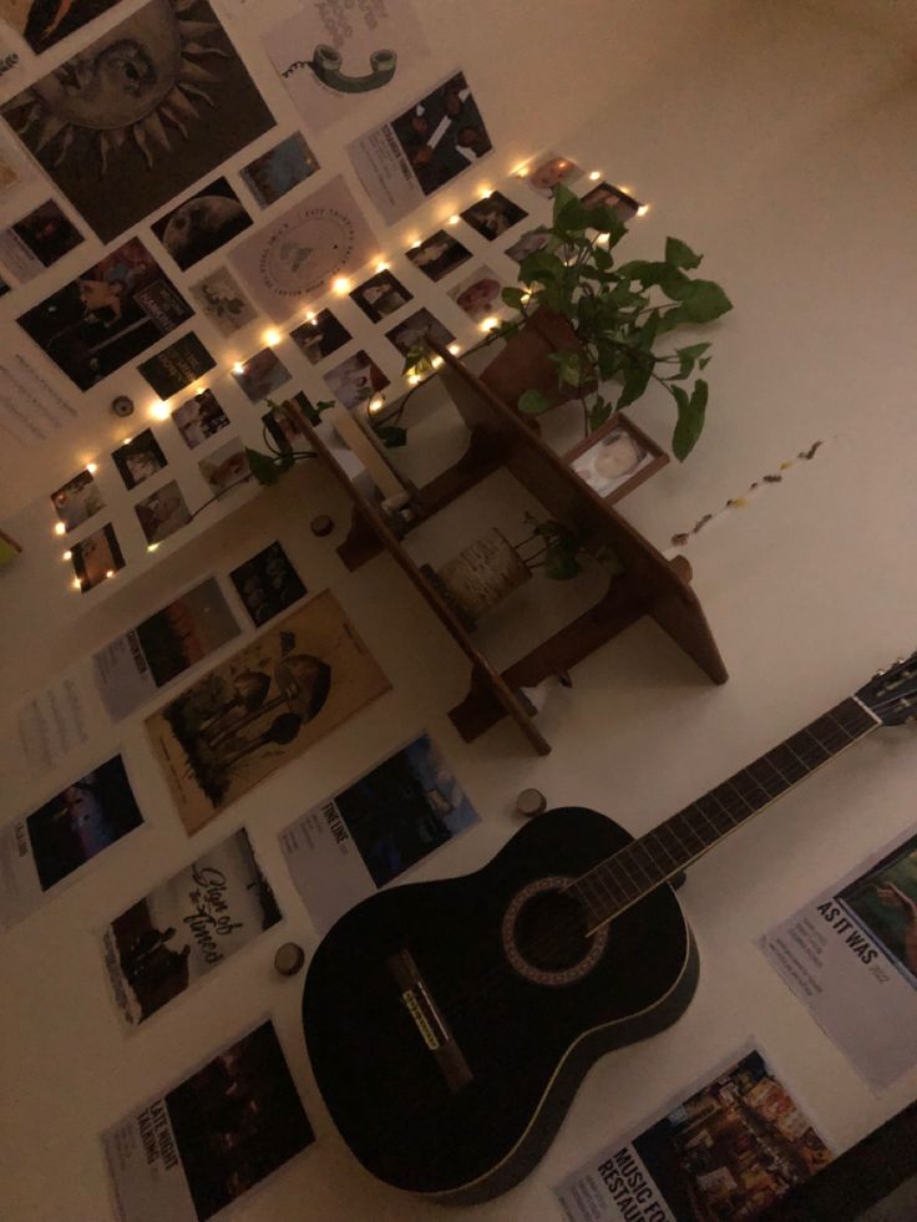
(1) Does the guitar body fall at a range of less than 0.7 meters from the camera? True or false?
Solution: False.
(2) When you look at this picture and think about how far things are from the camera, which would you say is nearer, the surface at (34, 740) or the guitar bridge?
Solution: The guitar bridge.
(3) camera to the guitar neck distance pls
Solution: 1.23 meters.
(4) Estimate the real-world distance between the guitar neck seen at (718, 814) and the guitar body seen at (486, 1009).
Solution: 0.36 meters.
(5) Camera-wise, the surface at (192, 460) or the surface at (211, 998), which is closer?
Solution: The surface at (211, 998).
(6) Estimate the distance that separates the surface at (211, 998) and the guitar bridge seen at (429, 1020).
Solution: 0.35 meters.
